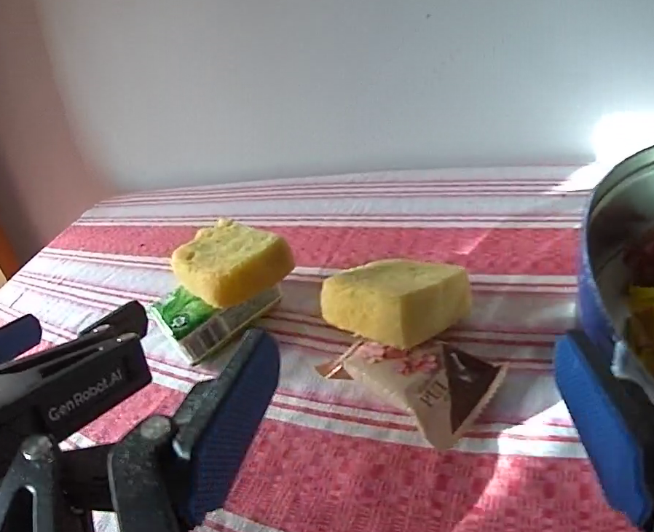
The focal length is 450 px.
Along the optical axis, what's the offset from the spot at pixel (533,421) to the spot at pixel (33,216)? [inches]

The depth of the spot at pixel (33,216) exceeds that of the spot at pixel (533,421) by 22.6 inches.

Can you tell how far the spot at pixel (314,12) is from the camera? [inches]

The spot at pixel (314,12) sits 13.5 inches from the camera.

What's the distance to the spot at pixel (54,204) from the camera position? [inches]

The distance between the lens and the spot at pixel (54,204) is 26.5 inches.

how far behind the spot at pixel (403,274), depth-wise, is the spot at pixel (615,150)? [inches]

Measured from the camera, the spot at pixel (615,150) sits behind the spot at pixel (403,274) by 4.2 inches.

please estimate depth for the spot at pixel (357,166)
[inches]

In camera coordinates, the spot at pixel (357,166) has a depth of 16.6 inches.

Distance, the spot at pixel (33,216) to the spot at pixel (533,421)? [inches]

From the spot at pixel (33,216) to the spot at pixel (533,421) it is 35.1 inches.

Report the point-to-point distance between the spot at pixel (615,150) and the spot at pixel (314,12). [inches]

Taking depth into account, the spot at pixel (615,150) and the spot at pixel (314,12) are 11.4 inches apart.

